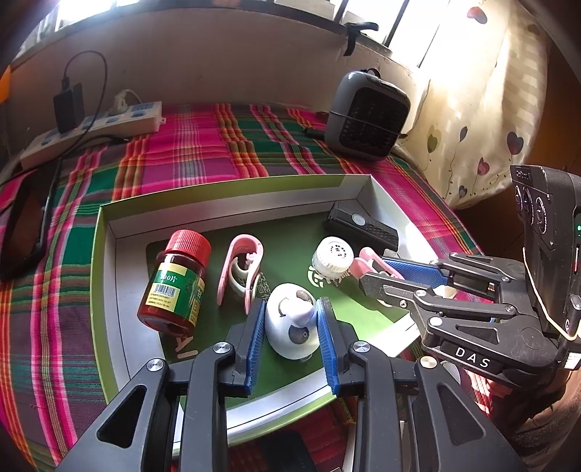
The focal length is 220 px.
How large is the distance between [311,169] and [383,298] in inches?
6.99

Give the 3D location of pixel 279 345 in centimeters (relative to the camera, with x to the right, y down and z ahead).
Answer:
(-0.5, 5.1, 10.8)

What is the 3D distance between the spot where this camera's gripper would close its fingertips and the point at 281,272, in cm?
2.9

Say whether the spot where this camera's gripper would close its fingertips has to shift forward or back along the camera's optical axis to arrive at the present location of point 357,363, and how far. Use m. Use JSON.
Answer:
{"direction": "back", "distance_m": 0.059}

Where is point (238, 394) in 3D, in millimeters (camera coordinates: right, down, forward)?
(-18, 51, 64)

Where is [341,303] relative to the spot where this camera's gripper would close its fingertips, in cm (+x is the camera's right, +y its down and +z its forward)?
(3.7, 0.5, 2.1)

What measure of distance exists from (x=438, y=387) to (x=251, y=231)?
0.501 feet

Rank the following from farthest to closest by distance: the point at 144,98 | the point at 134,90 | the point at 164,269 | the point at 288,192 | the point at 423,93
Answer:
the point at 423,93 → the point at 144,98 → the point at 134,90 → the point at 288,192 → the point at 164,269

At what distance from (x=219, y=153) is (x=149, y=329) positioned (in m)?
0.197

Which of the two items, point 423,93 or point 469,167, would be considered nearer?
point 423,93

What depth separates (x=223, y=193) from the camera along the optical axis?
0.151 m

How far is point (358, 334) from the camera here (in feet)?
0.460

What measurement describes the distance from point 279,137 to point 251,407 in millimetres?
312

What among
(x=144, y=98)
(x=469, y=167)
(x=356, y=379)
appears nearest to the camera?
(x=356, y=379)

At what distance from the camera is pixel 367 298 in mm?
160

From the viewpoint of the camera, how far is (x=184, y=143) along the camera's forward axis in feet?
0.735

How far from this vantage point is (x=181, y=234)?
0.386 feet

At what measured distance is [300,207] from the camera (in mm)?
192

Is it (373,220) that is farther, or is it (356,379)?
(373,220)

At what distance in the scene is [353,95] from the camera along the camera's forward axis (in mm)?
234

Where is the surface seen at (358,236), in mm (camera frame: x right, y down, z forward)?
(55, -8, 174)

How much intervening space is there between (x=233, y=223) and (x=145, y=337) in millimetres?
104

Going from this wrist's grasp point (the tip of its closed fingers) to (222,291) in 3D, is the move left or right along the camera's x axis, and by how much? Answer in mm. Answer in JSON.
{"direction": "left", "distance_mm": 37}

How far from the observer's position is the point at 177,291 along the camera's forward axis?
0.095 meters

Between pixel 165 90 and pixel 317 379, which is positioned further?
pixel 165 90

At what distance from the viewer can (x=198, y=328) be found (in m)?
0.114

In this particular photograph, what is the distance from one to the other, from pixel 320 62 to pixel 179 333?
0.474 meters
